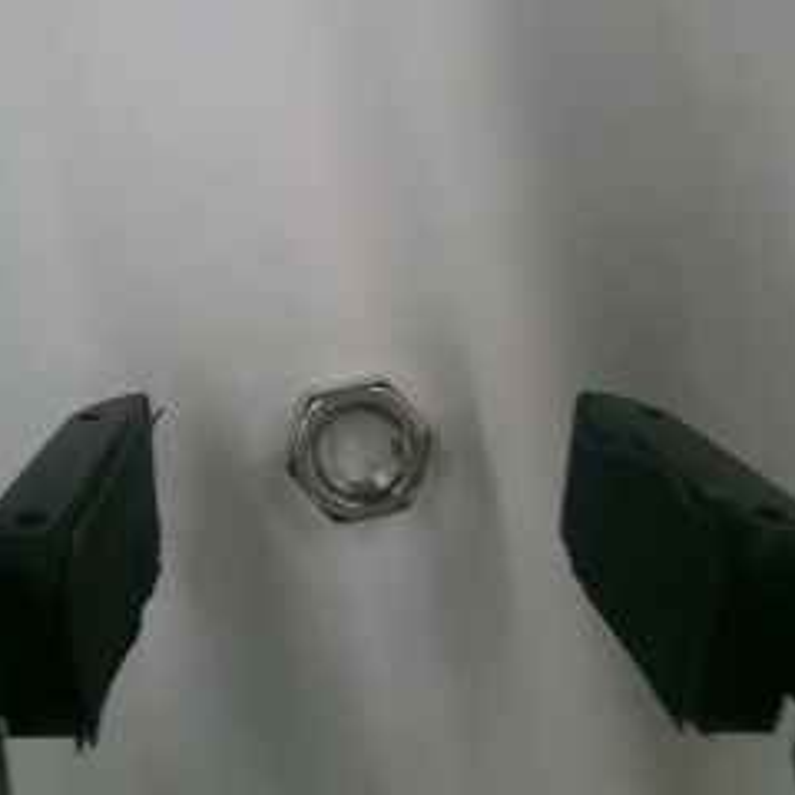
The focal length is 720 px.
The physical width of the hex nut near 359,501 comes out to 0.9in.
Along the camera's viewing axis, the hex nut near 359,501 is 4.6in out.
